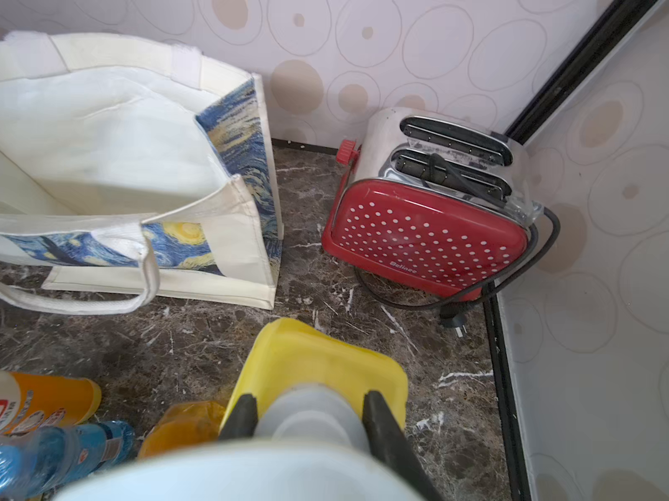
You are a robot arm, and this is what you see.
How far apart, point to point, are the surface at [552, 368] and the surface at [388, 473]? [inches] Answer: around 20.1 in
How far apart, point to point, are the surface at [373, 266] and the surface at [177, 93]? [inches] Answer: around 14.0 in
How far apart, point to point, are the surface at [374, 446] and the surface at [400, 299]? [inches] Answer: around 16.9 in
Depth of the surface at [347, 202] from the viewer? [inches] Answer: around 15.1 in
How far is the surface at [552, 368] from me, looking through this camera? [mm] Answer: around 452 mm
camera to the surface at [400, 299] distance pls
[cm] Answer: around 49.3 cm
